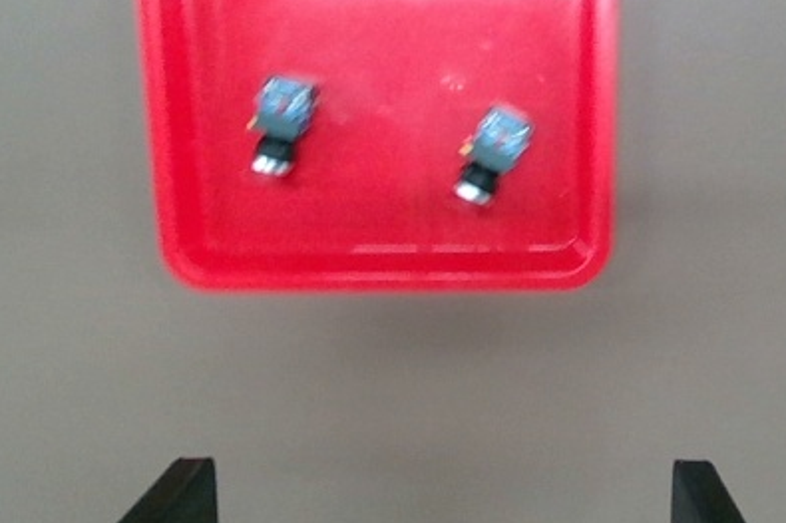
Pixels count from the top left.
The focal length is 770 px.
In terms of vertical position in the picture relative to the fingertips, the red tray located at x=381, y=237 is further up.
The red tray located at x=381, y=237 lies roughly 43.5 cm from the fingertips.
